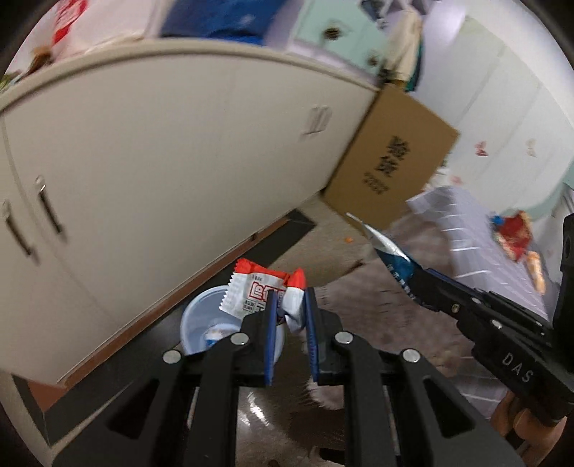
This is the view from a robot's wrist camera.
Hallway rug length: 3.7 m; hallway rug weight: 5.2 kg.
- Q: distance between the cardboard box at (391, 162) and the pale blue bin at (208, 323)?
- approx. 110 centimetres
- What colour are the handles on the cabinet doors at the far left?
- The handles are dark, close to black.
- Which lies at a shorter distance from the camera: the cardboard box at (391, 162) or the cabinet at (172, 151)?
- the cabinet
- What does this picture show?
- A black robotic gripper holds a crumpled wrapper above a round, pale container on the floor, with white cabinets on the left and a fabric-covered surface on the right.
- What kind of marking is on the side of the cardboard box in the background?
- It has dark printed markings on its side.
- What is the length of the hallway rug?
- 3.7 m
